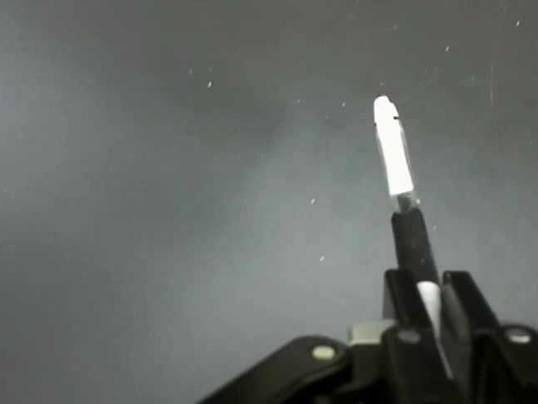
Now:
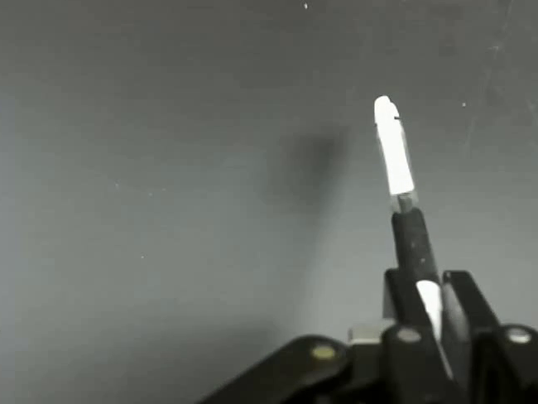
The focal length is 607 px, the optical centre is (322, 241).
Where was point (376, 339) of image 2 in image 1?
on the gripper
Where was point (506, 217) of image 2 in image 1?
[308, 293]
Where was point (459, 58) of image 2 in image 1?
[324, 158]
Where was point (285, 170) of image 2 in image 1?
[143, 210]
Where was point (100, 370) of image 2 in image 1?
out of view
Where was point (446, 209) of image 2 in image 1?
[262, 275]
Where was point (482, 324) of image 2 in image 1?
on the gripper
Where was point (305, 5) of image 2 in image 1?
[208, 79]
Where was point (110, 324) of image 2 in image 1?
out of view
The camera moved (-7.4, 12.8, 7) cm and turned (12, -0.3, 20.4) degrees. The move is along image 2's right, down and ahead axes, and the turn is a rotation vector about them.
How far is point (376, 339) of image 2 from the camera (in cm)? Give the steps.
Same point in image 1: it moves with the camera, so can't triangulate
Depth ≈ 13.5 cm
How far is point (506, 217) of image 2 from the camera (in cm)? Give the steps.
Same point in image 1: (308, 293)
Lens distortion: small
With the camera's turn undone = (308, 293) rotated by (-12, 0.3, -20.4) degrees = (353, 424)
Disparity in y = 424 - 217 = 207 px
Pixels from centre = 424 - 241 = 183 px
Depth = (focal length * move down - pixels from centre * move ahead) / disparity = (607 * 12.8 - 183 * 7) / 207 = (7769.6 - 1281) / 207 = 6488.6 / 207 = 31.3 cm
